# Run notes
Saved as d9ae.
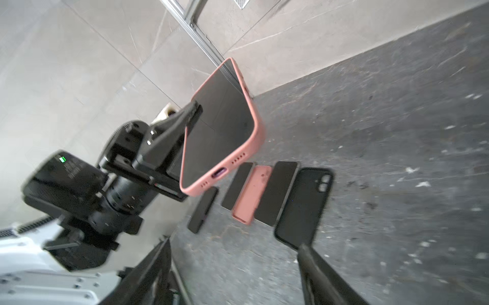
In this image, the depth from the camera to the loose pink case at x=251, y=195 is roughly 18 inches.
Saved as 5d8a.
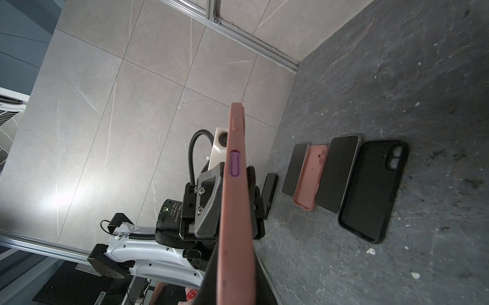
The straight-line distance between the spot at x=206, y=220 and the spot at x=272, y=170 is 20 inches.
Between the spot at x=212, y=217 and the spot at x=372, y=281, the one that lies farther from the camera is the spot at x=372, y=281.
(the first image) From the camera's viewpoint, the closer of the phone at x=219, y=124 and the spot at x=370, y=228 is the phone at x=219, y=124.
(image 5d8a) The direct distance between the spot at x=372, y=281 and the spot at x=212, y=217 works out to 10 inches.
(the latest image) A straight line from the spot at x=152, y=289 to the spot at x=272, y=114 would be 40 inches long.
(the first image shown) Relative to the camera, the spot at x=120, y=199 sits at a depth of 8 inches.
